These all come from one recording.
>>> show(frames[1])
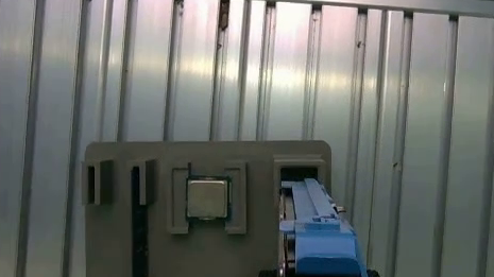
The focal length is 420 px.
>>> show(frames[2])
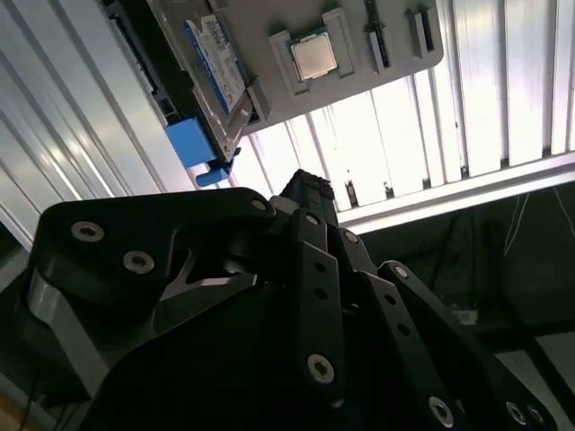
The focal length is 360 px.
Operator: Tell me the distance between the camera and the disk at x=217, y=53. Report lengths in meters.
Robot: ~0.250 m
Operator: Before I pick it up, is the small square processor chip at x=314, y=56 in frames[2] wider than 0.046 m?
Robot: nope
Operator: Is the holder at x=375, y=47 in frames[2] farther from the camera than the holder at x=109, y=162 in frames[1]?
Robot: nope
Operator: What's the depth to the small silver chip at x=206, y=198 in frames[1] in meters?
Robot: ~0.341 m
